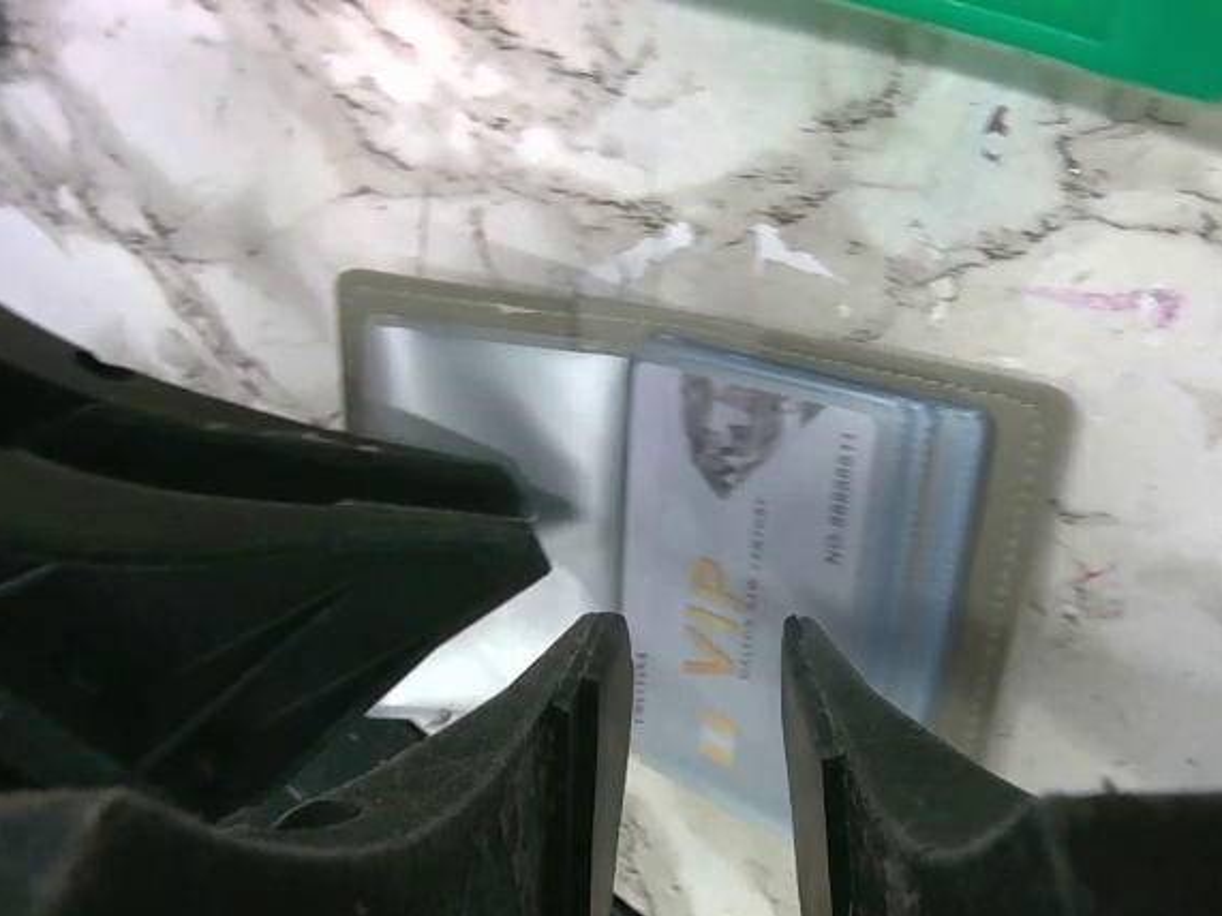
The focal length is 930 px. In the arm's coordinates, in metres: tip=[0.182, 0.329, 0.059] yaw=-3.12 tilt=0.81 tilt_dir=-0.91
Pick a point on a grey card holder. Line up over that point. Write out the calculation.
Grey card holder: at (499, 375)
Where the gripper would land: (809, 574)
Error right in the image ≈ -0.078 m
Error up in the image ≈ 0.035 m
Image right, in the arm's axes = (cos(yaw), sin(yaw)) = (cos(-3.12), sin(-3.12)) = (-1.000, -0.022)
Image up, in the arm's axes = (-sin(yaw), cos(yaw)) = (0.022, -1.000)
Move = error right * image right + error up * image up = -0.078 * (-1.000, -0.022) + 0.035 * (0.022, -1.000) = (0.079, -0.033) m
New position = tip + move = (0.182, 0.329) + (0.079, -0.033) = (0.261, 0.296) m
Length of the move = sqrt(0.079^2 + (-0.033)^2) = 0.086 m
Lined up already (within 0.02 m)? 0.086 >= 0.02, so no
